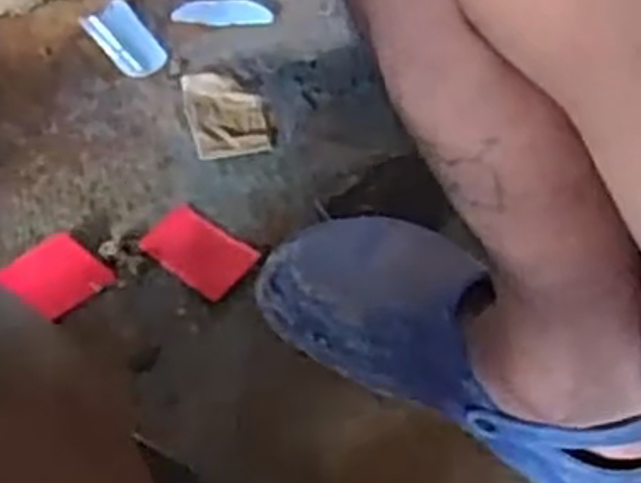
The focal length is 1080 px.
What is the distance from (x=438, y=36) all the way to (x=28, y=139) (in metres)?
0.502

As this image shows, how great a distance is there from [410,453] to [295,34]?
338mm

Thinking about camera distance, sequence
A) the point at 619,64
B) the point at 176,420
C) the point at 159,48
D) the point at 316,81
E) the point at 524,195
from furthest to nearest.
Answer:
1. the point at 159,48
2. the point at 316,81
3. the point at 176,420
4. the point at 524,195
5. the point at 619,64

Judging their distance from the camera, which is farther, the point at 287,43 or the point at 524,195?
the point at 287,43

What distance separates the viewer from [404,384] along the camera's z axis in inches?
25.02

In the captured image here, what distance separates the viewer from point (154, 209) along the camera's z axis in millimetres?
742

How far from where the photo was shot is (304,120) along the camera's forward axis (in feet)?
2.379

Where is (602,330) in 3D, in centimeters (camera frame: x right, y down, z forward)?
(13.3, 4.2, 51.1)

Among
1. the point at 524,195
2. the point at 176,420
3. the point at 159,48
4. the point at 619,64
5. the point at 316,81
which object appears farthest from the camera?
the point at 159,48

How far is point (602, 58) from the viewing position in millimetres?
324

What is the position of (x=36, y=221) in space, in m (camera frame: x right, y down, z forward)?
(-0.193, -0.014, 0.731)

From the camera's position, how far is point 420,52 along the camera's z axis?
0.342 m

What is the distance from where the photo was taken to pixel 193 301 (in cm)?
70.2

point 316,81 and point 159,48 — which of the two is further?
point 159,48

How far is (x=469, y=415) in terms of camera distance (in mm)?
611

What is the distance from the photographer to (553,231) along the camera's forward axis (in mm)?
415

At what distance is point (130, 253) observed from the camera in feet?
2.352

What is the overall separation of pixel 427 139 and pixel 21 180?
0.444 m

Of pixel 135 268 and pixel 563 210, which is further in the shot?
pixel 135 268

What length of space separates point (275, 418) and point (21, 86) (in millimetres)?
322

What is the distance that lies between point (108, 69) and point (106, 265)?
0.573 ft

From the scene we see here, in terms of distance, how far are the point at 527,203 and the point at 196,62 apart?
461 millimetres

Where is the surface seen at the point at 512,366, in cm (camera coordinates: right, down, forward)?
(9.9, 6.4, 55.7)
